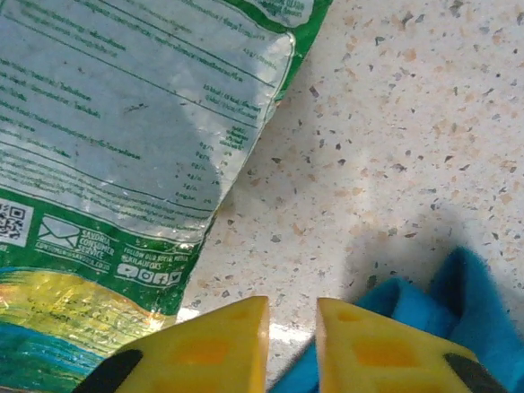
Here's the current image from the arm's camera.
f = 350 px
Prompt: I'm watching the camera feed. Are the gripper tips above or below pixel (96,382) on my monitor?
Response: The gripper tips appear above pixel (96,382) in the photo.

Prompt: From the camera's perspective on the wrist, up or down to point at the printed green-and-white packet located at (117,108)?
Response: Needs to go up.

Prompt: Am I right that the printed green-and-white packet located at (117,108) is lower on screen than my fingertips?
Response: No.

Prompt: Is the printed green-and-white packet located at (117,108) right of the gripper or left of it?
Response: Hmm, left.

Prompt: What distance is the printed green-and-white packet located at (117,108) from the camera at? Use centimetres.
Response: The printed green-and-white packet located at (117,108) sits about 7.3 cm away.

